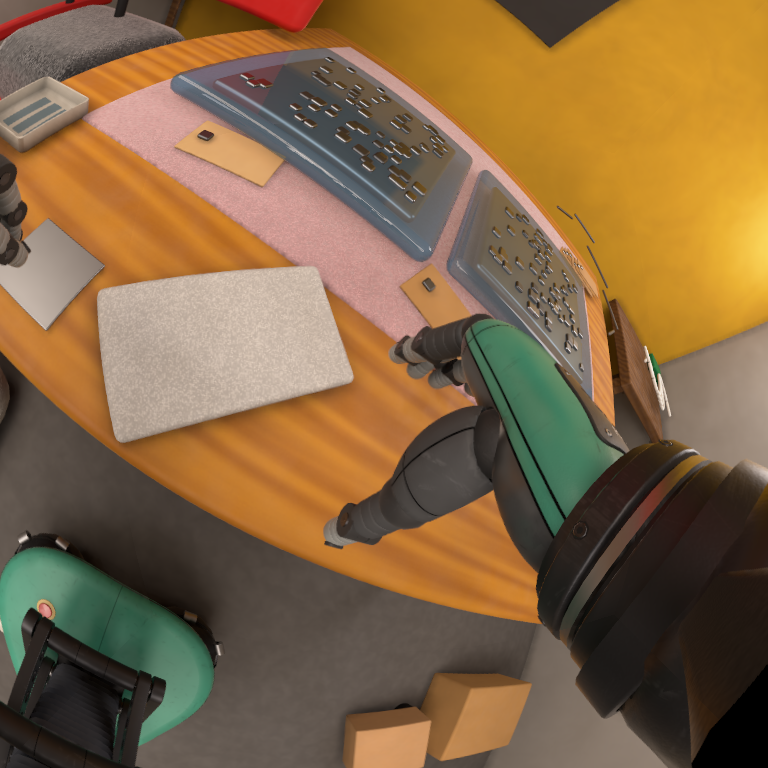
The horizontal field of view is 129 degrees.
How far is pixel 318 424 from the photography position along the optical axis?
0.304m

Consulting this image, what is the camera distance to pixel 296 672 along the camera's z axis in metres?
0.792

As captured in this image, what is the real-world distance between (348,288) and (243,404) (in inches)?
7.10

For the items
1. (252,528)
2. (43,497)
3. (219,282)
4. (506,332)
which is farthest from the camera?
(43,497)

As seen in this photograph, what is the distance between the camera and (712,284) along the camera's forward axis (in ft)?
3.818

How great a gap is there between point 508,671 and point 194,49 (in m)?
2.520

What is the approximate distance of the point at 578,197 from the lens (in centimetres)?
122.3

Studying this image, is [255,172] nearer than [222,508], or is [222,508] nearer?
[222,508]

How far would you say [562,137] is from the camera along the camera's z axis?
1034mm

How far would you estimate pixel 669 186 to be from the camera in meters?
0.953

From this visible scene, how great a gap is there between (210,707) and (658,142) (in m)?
2.609

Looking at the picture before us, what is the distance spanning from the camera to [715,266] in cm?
108.6

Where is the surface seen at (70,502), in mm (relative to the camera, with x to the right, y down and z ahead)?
(-850, 321, 605)

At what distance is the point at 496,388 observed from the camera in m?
0.100

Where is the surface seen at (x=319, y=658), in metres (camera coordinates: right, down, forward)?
(-0.212, 0.901, 0.851)

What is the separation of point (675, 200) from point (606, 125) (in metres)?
0.478

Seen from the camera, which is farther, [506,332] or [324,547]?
[324,547]

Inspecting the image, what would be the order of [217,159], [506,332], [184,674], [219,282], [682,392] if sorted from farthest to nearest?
[682,392] → [184,674] → [217,159] → [219,282] → [506,332]

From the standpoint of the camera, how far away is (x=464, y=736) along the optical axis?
0.775m

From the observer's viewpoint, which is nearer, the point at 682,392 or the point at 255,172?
the point at 255,172

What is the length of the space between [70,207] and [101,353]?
178 mm

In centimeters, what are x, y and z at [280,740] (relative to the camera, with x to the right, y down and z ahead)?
(-34.5, 118.9, 64.7)

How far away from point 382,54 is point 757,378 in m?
2.475
